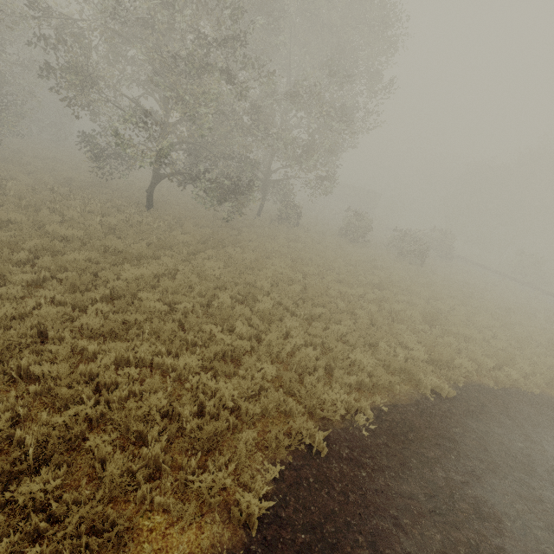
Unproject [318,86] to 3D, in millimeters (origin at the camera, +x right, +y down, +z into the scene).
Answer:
(2098, -9496, 13844)

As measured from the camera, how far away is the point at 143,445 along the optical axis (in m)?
4.62

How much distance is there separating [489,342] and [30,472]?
51.1 ft

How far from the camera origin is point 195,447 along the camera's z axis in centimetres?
472

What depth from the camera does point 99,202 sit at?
1466 cm

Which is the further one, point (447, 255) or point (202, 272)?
point (447, 255)

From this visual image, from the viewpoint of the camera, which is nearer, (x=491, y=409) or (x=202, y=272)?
(x=491, y=409)

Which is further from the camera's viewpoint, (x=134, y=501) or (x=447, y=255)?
(x=447, y=255)

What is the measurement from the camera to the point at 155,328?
708 centimetres

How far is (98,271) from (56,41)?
33.2 feet

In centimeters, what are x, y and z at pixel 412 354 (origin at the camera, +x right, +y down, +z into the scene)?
(446, 255, 911)

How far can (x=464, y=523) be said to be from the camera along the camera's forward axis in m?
4.88

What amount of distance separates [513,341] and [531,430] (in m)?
6.41

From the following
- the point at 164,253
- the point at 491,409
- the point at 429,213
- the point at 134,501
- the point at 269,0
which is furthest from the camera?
the point at 429,213

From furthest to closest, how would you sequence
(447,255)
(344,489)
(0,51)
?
(447,255) → (0,51) → (344,489)

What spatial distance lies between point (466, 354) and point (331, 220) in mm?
27056

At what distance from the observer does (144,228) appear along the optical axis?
13.2 meters

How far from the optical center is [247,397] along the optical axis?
566 cm

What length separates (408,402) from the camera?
745 cm
